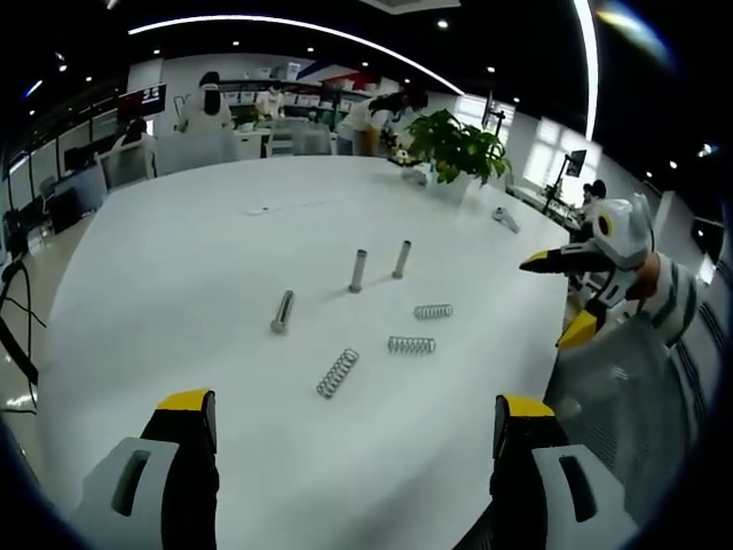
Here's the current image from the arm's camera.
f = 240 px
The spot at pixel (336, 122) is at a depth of 3745 mm.
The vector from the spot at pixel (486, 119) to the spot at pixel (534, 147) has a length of 3809 mm.
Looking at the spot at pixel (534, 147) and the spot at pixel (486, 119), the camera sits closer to the spot at pixel (486, 119).
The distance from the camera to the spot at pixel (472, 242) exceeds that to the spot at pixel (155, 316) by 328 mm.
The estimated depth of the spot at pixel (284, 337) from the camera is 240 mm.
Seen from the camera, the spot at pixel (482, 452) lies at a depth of 166 mm.
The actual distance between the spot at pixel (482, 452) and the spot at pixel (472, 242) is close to 482 mm.
